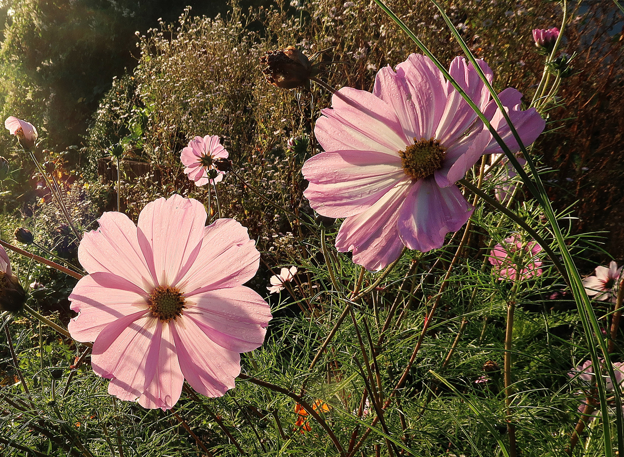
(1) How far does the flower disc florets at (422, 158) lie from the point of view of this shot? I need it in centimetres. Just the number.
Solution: 19.9
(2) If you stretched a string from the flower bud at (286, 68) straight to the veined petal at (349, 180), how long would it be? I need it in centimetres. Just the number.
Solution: 4.0
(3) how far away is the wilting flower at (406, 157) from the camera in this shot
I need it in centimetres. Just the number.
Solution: 20.3
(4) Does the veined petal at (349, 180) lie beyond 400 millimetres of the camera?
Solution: no
